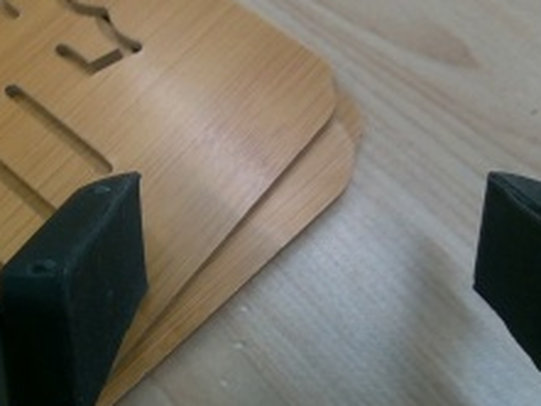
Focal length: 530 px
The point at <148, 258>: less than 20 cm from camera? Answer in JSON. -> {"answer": true}
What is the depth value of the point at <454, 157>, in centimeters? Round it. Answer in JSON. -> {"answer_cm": 13}
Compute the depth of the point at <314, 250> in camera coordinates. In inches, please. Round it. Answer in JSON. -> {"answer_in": 5}
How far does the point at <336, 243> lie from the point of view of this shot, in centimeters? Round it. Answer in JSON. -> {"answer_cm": 12}
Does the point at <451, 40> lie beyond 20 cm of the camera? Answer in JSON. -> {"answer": false}
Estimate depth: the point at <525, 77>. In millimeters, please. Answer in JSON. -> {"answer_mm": 136}
